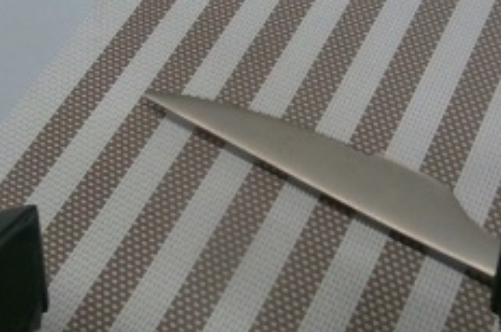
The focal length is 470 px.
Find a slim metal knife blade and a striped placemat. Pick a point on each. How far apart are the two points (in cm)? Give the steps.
Slim metal knife blade: pixel (400, 199), depth ≈ 13.8 cm
Striped placemat: pixel (253, 328), depth ≈ 12.7 cm
Offset in the image plane ≈ 5.6 cm
Depth offset = 13.8 - 12.7 = 1.1 cm
Straight-line distance = sqrt(offset in the image plane^2 + depth offset^2) = sqrt(5.6^2 + 1.1^2) = 5.7 cm
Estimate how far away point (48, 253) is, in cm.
13.8
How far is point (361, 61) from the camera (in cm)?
15.8
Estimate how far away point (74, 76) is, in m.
0.161
